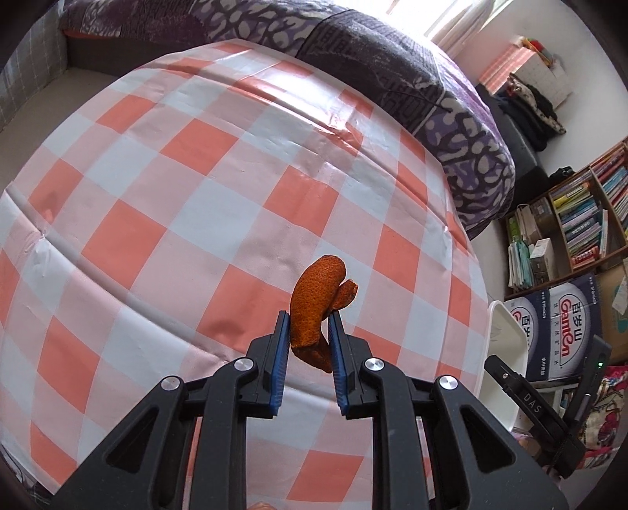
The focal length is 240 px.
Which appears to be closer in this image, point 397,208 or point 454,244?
point 397,208

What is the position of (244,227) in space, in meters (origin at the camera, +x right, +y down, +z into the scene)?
(-0.050, -0.026, 0.183)

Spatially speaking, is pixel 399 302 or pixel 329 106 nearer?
pixel 399 302

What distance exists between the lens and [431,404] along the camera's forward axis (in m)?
0.063

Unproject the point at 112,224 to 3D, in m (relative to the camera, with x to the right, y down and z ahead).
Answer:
(-0.152, -0.027, 0.140)

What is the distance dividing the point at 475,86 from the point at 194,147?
8.252 feet

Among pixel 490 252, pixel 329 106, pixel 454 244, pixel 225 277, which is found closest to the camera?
pixel 225 277

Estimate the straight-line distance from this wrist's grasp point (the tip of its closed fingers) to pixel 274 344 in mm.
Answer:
42

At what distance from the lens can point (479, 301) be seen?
0.909 feet

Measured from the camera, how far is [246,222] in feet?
0.606

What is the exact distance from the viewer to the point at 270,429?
14.1cm

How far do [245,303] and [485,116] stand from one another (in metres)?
0.667

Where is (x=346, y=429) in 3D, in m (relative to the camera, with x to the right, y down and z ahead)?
(0.030, 0.137, 0.160)

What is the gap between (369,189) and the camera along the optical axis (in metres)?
0.245

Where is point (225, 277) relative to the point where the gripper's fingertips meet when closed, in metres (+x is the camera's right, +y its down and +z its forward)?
(-0.060, -0.022, 0.035)

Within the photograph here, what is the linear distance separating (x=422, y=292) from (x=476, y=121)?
0.383 metres

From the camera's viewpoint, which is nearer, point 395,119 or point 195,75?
point 195,75

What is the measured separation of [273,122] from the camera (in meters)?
0.222

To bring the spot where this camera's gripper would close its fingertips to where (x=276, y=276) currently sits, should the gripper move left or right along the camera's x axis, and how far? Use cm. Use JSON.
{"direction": "left", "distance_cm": 2.4}

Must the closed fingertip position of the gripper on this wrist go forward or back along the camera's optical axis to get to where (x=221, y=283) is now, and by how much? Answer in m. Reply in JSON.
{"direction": "forward", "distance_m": 0.033}

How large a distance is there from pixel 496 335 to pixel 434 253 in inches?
11.97

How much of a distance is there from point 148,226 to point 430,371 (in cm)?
28.9

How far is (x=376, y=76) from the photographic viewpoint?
0.318 m

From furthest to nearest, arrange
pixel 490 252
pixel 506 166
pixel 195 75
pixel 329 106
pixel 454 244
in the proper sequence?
pixel 490 252, pixel 506 166, pixel 454 244, pixel 329 106, pixel 195 75

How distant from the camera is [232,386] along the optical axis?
6.5cm

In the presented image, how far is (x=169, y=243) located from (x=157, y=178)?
61 mm

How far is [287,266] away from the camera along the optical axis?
18.6 centimetres
